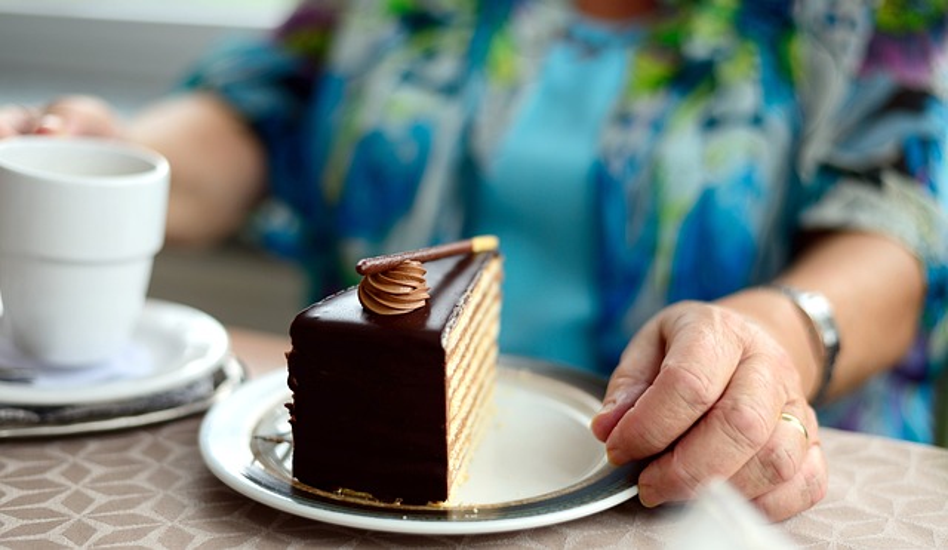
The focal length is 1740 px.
[request] What distance separates the wristwatch seen at (819, 329) from point (765, 269) (m)? Tell me briefly.
[reply] The distance of the wristwatch seen at (819, 329) from point (765, 269) is about 0.215 m.
[request] Given 0.5 m, is the wristwatch nearer the camera than that?
[reply] no
[request] Estimate depth: the white plate seen at (498, 479). (in m) Tell me briefly.
[reply] In this image, the depth of the white plate seen at (498, 479) is roughly 0.755 m.
[request] Compute the depth of point (873, 120) in camera coordinates. (in m) Tell me briefly.
[reply] The z-distance from the camera to point (873, 120) is 1.054 m.
